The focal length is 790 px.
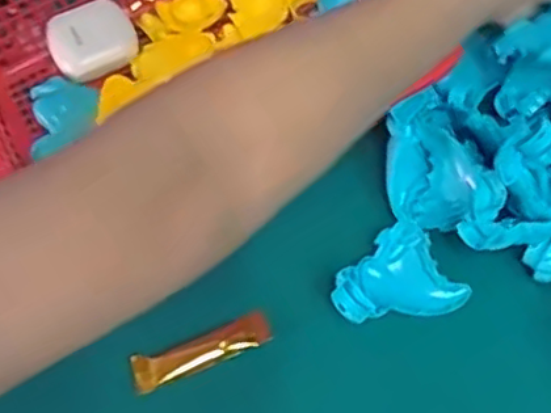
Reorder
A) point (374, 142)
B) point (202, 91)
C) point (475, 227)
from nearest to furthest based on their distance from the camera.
point (202, 91)
point (475, 227)
point (374, 142)

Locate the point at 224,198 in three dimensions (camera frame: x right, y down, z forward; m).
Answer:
(-0.019, -0.003, 0.297)

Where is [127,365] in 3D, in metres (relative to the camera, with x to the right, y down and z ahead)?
(-0.079, 0.085, 0.432)

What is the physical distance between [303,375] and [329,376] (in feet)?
0.049

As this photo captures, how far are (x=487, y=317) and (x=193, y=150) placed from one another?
9.09 inches

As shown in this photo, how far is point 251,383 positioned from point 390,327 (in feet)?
0.276

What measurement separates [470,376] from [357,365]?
64 millimetres

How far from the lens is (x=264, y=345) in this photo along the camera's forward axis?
1.449 ft

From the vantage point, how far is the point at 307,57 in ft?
1.094

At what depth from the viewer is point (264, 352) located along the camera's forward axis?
17.40 inches

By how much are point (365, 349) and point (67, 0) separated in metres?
0.302

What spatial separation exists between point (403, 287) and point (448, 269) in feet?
0.091

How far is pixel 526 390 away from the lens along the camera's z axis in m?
0.434

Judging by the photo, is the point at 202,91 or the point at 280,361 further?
the point at 280,361

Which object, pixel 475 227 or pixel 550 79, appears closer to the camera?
pixel 475 227

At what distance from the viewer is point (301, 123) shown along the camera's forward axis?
0.324 meters

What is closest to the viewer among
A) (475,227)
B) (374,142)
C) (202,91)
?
(202,91)

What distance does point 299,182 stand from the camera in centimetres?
34.5

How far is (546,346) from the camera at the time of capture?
1.424 feet

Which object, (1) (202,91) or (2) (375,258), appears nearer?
(1) (202,91)

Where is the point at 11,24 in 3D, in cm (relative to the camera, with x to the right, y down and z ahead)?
(-17.1, -11.8, 52.5)

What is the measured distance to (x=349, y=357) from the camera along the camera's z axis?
1.471 feet

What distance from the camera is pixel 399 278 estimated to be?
443 millimetres
